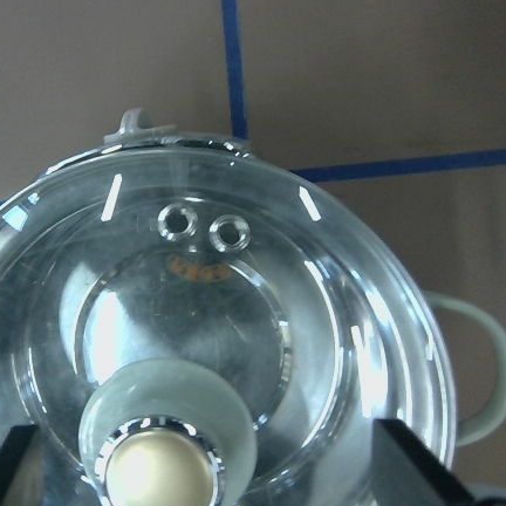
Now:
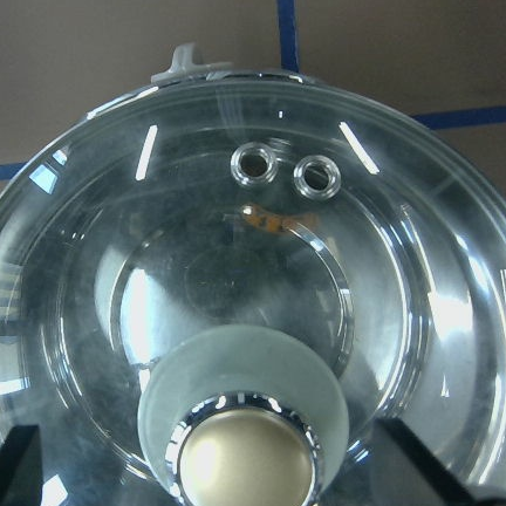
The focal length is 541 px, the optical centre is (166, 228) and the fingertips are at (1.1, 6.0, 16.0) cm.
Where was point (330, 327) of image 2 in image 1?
[271, 356]
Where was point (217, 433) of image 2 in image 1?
[139, 450]
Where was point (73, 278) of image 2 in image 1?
[42, 306]
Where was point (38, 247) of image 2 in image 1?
[7, 279]
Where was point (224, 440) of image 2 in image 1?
[144, 455]
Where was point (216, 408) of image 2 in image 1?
[140, 427]
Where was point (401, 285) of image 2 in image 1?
[332, 318]
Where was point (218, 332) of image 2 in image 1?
[146, 364]
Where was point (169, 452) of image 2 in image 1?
[97, 465]
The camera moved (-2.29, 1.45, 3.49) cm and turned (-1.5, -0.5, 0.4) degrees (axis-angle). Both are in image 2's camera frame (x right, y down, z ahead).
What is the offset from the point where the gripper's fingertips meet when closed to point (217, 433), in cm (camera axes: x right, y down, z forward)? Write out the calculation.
Same point in image 1: (139, 450)
Lens distortion: small
Corrected for the turn = (139, 450) rotated by (1.5, 0.5, -0.4) degrees = (145, 434)
Parallax in x = 145 - 217 = -72 px
Pixels from centre = 145 - 166 = -21 px
Depth = (focal length * move right - pixels from centre * move ahead) / parallax = (541 * (-2.29) - (-21) * 3.49) / (-72) = (-1238.89 - (-73.29)) / (-72) = -1165.6 / (-72) = 16.2 cm
Right of the camera = (x - centre x) * depth / focal length = (217 - 166) * 16.2 / 541 = 1.5 cm
Down from the camera = (y - centre y) * depth / focal length = (433 - 228) * 16.2 / 541 = 6.1 cm
Offset = (right, down, depth) - fingertips = (1.5, 6.1, 16.2) - (1.1, 6.0, 16.0) = (0.4, 0.1, 0.2) cm
Would closing now pinch that exact spot? yes
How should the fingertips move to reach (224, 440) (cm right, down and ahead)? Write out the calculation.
Same point in image 1: (144, 455)
Lens distortion: small
Corrected for the turn = (144, 455) rotated by (1.5, 0.5, -0.4) degrees = (150, 439)
Parallax in x = 150 - 224 = -74 px
Pixels from centre = 150 - 166 = -16 px
Depth = (focal length * move right - pixels from centre * move ahead) / parallax = (541 * (-2.29) - (-16) * 3.49) / (-74) = (-1238.89 - (-55.84)) / (-74) = -1183.05 / (-74) = 16.0 cm
Right of the camera = (x - centre x) * depth / focal length = (224 - 166) * 16.0 / 541 = 1.7 cm
Down from the camera = (y - centre y) * depth / focal length = (440 - 228) * 16.0 / 541 = 6.3 cm
Offset = (right, down, depth) - fingertips = (1.7, 6.3, 16.0) - (1.1, 6.0, 16.0) = (0.6, 0.3, 0.0) cm
Would closing now pinch that exact spot? yes
